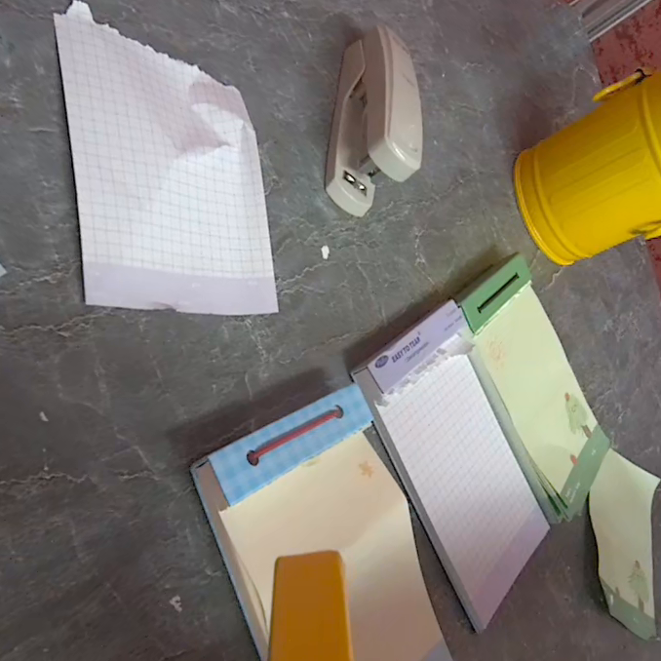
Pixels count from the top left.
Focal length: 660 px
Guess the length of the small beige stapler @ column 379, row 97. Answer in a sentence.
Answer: Based on the photo, the length of the small beige stapler @ column 379, row 97 is estimated at 97 mm.
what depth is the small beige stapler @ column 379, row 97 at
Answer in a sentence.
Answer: As far as I can tell, the small beige stapler @ column 379, row 97 is 347 mm from the camera.
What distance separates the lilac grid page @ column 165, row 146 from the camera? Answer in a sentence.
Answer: The distance from the camera to the lilac grid page @ column 165, row 146 is 285 mm.
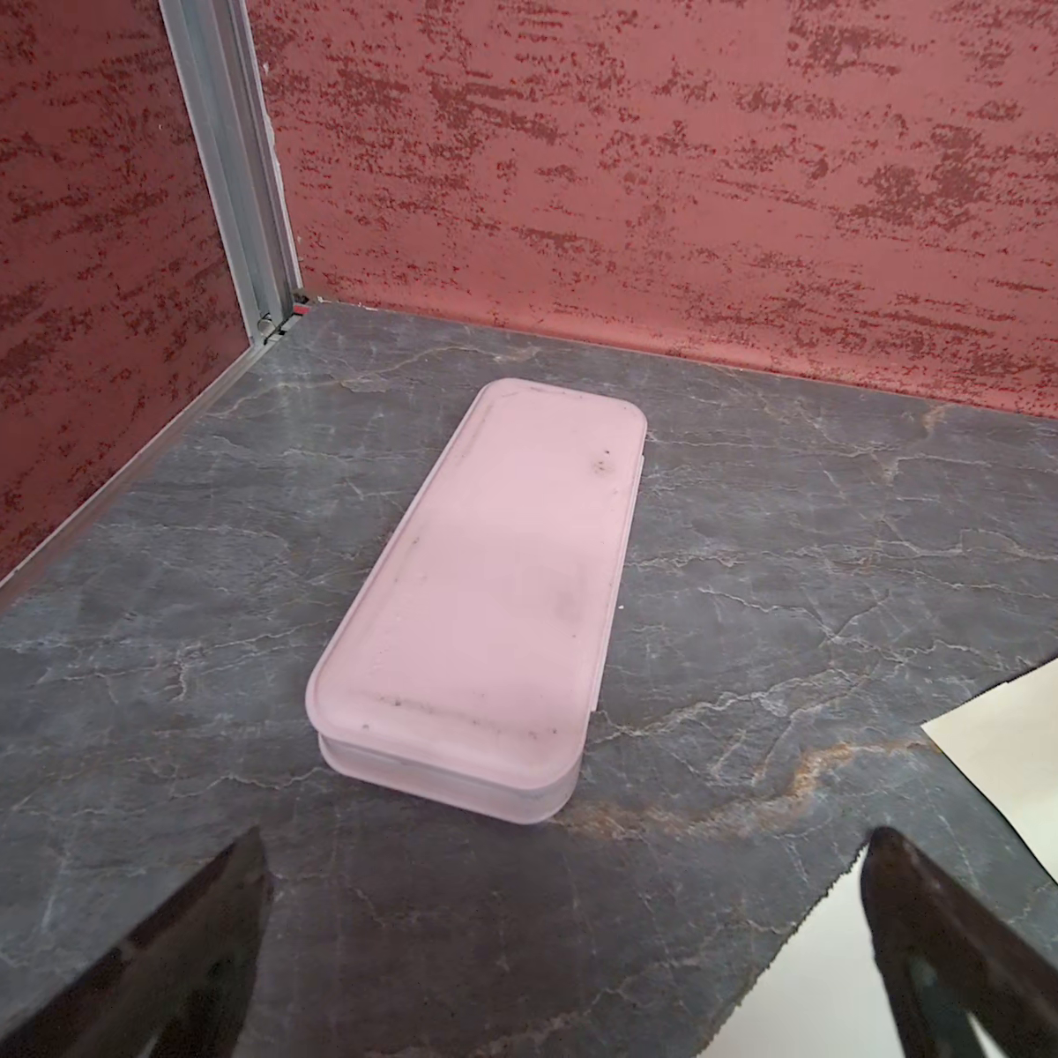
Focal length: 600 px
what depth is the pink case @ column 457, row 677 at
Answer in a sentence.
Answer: As far as I can tell, the pink case @ column 457, row 677 is 190 mm from the camera.
